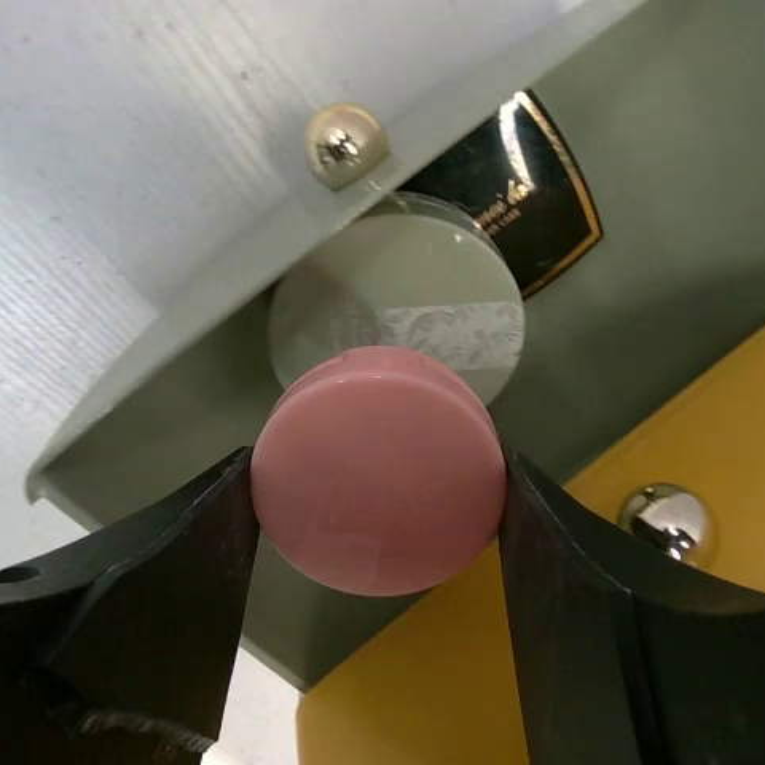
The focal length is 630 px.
Query: I'm wondering whether the pink disc is less wide than 2 cm. True or false?
Result: False
